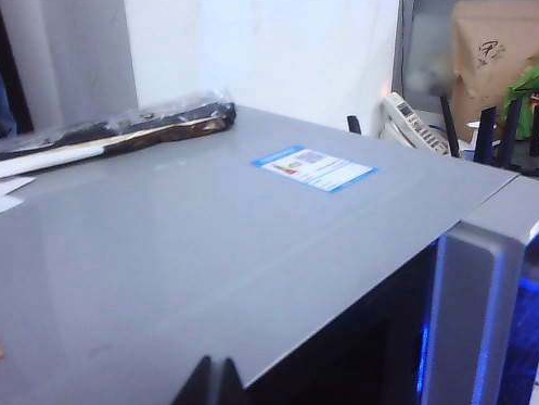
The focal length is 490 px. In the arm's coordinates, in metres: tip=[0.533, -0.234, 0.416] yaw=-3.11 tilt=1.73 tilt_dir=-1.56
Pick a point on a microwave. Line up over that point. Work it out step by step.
Microwave: pixel (181, 265)
Spot straight below the gripper: below the image
Gap right in the image ≈ -0.028 m
Gap up in the image ≈ 0.099 m
Image right, in the arm's axes = (cos(yaw), sin(yaw)) = (cos(-3.11), sin(-3.11)) = (-1.000, -0.032)
Image up, in the arm's axes = (-sin(yaw), cos(yaw)) = (0.032, -1.000)
Move = gap right × image right + gap up × image up = -0.028 × (-1.000, -0.032) + 0.099 × (0.032, -1.000) = (0.031, -0.098) m
New position = tip + move = (0.533, -0.234) + (0.031, -0.098) = (0.564, -0.332) m
Length of the move = √(0.031² + (-0.098)²) = 0.103 m
Lined up to begin with (within 0.02 m)? 0.103 ≥ 0.02, so no
